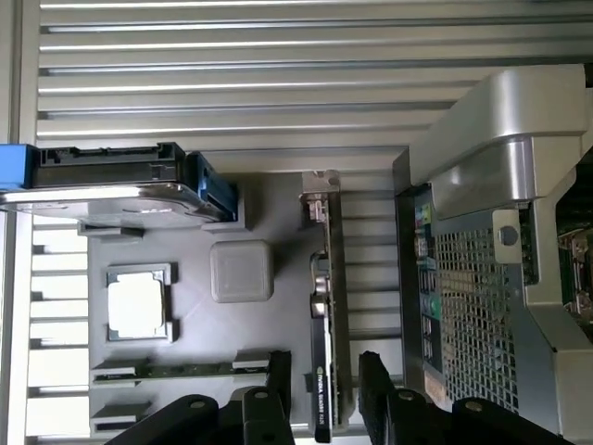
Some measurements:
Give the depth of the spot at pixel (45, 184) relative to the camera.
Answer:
16.3 cm or so.
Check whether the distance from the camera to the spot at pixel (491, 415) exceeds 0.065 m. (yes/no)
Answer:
yes
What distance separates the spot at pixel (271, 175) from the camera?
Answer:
Approximately 32.0 cm.
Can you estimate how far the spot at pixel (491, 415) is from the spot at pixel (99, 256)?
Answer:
It's about 30.9 cm.
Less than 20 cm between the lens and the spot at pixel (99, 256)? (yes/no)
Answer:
no
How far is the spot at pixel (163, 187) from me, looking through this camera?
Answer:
16.8 cm or so.
